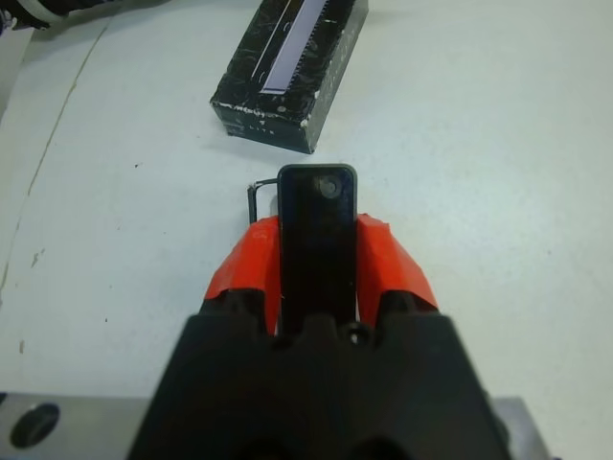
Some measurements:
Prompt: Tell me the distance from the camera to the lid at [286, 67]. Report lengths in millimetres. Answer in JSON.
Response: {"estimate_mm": 146}

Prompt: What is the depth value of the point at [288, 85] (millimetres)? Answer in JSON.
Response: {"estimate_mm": 142}

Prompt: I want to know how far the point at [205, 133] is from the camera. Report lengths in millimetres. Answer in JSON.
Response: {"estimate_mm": 172}

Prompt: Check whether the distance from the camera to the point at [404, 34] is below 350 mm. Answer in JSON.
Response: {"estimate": true}

